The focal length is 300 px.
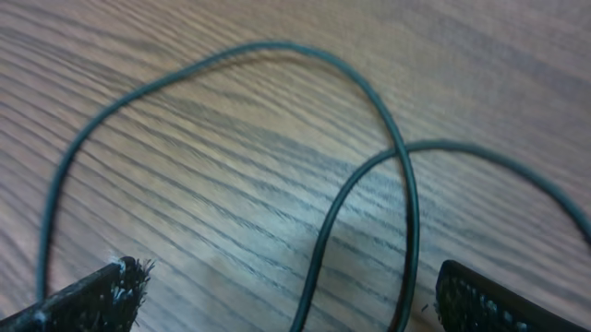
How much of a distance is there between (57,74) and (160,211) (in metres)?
0.12

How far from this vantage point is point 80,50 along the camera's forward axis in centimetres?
18.7

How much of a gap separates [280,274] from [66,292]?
0.268 ft

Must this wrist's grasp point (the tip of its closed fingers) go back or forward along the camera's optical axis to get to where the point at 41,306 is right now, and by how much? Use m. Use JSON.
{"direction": "back", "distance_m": 0.032}

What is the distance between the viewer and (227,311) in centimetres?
13.1

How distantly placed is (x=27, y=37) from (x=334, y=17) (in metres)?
0.20

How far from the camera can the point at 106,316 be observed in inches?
3.00

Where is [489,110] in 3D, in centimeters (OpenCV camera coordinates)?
(9.7, -2.7, 14.6)

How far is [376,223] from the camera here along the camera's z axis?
135 mm

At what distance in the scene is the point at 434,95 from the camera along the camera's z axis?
152mm

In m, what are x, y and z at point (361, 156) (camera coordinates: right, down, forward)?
(0.033, -0.004, 0.146)

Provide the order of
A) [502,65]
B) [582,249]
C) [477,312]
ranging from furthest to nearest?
[502,65] > [582,249] > [477,312]

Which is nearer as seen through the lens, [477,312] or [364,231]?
[477,312]

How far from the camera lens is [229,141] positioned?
156 mm

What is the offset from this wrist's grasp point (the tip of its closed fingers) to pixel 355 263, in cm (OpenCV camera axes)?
(2.8, 0.9, 3.6)

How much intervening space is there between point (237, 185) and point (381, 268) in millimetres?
77

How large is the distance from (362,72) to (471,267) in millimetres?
107

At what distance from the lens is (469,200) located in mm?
134

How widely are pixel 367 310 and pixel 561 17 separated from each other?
0.18 metres

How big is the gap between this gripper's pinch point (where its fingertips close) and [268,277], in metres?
0.04

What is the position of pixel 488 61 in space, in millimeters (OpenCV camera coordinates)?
(102, -54, 155)

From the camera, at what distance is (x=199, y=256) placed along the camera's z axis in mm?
139

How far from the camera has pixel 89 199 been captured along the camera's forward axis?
0.15 meters

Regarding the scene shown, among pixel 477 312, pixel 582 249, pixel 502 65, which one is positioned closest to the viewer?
pixel 477 312

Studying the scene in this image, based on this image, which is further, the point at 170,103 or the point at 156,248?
the point at 170,103

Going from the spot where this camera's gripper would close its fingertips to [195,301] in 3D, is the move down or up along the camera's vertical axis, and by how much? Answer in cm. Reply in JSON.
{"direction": "down", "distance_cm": 2.7}

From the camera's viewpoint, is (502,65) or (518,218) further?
(502,65)
